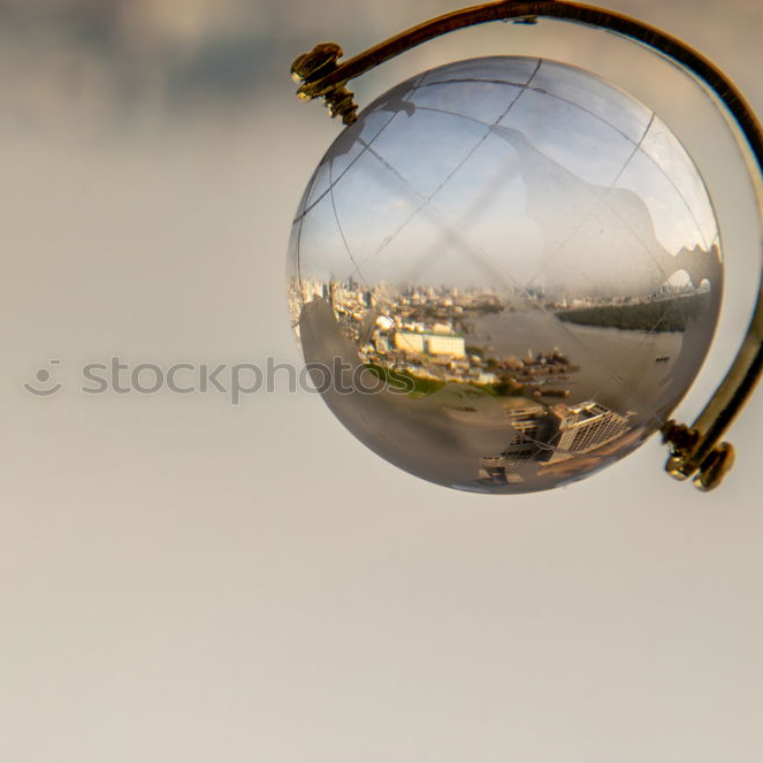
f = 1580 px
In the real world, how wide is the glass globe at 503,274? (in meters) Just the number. 0.060
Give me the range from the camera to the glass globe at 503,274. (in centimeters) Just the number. 21.1
